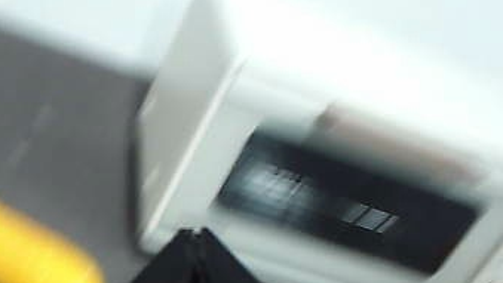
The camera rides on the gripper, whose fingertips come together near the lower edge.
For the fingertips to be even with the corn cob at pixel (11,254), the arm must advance 0.291 m.
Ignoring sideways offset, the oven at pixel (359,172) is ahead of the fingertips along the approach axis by 0.381 m.
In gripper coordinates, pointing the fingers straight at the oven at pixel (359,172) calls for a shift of 0.131 m to the right and 0.160 m down.
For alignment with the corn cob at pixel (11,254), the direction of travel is left.
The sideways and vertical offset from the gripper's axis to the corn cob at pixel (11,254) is 0.125 m to the left and 0.178 m down.
